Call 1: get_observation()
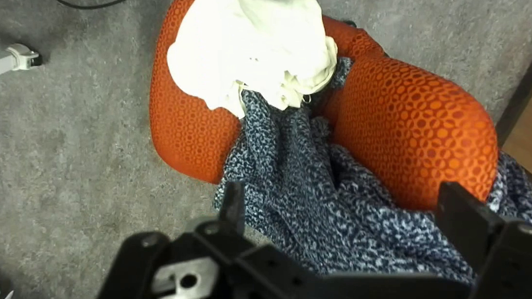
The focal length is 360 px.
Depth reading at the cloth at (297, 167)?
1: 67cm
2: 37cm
1
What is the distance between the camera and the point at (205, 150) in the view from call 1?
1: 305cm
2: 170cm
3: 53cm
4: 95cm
4
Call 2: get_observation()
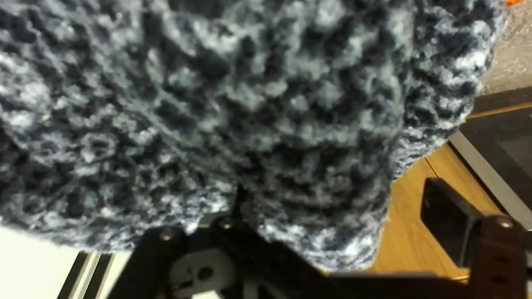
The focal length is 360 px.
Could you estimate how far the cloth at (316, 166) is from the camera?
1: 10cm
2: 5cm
1
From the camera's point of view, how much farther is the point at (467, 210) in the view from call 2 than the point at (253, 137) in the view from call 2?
3cm
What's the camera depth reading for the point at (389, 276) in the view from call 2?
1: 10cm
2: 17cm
1
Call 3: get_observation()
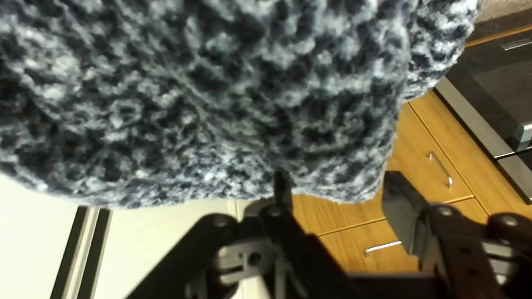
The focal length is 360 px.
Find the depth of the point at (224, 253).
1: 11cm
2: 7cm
1
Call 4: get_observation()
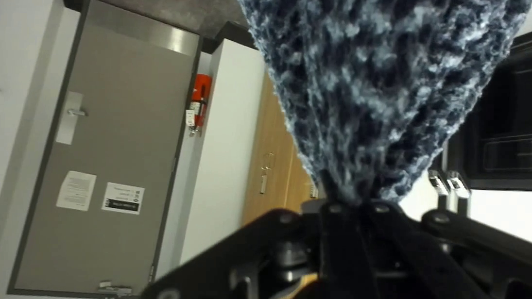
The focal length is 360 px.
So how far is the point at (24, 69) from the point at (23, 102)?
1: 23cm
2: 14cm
1
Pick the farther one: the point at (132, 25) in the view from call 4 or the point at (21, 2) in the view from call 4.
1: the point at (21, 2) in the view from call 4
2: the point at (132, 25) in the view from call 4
2
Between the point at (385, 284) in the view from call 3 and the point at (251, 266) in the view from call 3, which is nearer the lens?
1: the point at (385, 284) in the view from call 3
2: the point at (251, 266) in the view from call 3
1
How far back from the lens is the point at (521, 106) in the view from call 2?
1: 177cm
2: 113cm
2
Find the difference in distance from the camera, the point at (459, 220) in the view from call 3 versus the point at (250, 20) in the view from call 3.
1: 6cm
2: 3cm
2
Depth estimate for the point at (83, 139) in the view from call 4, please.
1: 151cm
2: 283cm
2
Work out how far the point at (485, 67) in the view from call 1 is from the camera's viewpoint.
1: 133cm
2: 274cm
1
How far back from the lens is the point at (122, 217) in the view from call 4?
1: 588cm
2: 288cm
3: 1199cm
2
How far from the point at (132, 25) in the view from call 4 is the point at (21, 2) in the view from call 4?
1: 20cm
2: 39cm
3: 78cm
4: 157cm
3
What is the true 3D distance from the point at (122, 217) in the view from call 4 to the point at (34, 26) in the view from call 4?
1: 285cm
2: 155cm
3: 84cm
2
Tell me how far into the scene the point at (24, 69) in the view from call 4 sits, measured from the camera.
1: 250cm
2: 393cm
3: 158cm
1
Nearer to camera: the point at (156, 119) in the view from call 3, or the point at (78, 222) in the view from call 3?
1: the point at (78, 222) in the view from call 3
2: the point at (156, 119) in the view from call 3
2
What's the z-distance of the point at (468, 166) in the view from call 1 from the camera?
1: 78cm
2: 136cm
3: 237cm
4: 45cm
4
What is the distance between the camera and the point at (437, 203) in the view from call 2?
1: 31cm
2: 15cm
2
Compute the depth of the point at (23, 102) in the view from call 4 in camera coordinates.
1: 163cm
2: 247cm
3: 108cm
2
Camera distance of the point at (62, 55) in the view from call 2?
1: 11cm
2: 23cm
1
